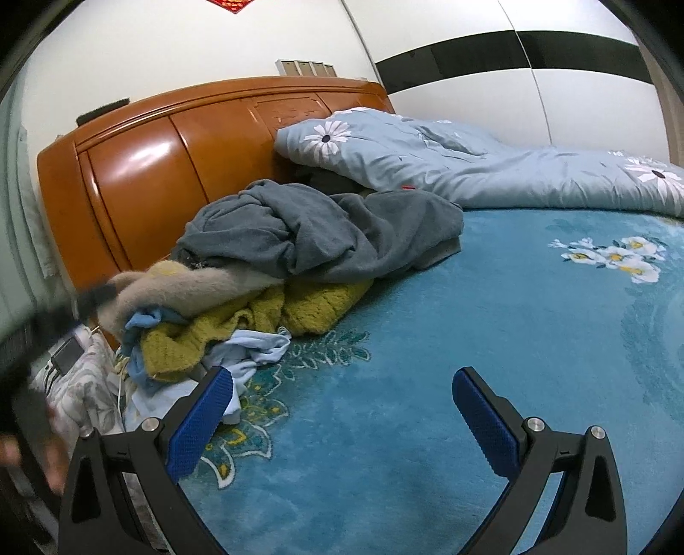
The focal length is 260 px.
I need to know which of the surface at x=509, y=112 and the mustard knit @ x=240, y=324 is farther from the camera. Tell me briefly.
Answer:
the surface at x=509, y=112
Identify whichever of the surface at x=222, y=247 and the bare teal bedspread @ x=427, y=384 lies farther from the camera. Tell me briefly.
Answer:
The surface at x=222, y=247, by depth.
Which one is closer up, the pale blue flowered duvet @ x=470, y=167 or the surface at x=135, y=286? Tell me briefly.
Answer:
the surface at x=135, y=286
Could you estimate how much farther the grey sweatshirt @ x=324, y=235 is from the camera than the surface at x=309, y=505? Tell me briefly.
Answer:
6.3 inches behind.
